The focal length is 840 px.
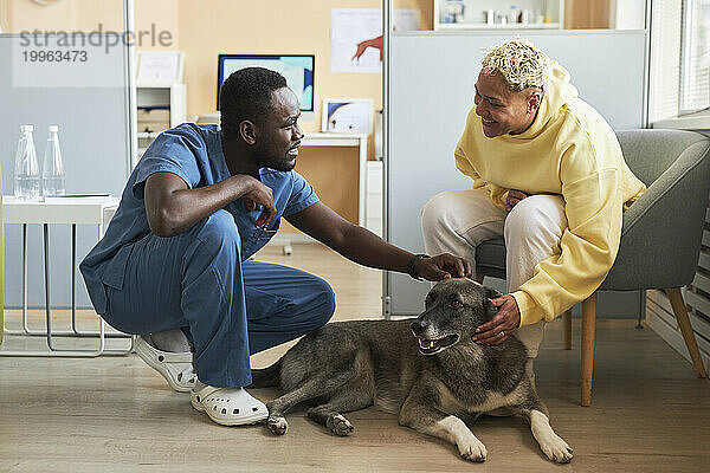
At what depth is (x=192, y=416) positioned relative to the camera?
2221 millimetres

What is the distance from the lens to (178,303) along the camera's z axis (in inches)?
85.0

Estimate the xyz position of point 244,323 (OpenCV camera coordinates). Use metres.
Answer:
(-0.28, 0.22, 2.10)

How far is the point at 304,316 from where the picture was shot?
8.07 ft

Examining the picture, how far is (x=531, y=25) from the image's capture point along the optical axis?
131 inches

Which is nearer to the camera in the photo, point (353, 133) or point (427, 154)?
point (427, 154)

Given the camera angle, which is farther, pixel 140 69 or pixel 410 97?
pixel 140 69

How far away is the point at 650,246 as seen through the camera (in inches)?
93.3

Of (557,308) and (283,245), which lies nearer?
(557,308)

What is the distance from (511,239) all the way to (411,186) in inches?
40.4

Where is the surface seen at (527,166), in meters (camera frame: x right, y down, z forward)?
(0.50, -0.20, 2.44)

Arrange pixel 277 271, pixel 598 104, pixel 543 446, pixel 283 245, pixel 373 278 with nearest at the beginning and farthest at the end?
pixel 543 446 → pixel 277 271 → pixel 598 104 → pixel 373 278 → pixel 283 245

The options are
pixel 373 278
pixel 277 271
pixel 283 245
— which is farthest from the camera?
pixel 283 245

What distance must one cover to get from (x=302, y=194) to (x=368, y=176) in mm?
3987

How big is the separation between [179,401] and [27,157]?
3.71 feet

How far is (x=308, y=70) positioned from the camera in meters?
6.73

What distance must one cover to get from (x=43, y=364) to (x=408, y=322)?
1.26 metres

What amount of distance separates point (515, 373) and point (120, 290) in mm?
1039

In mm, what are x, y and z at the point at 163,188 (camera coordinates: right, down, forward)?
(-448, -112, 1977)

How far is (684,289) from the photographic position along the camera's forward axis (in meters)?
3.04

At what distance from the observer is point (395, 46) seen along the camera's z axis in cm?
325

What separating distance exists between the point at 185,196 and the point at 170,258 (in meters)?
0.20

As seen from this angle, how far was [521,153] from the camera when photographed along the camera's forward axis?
2.44 m
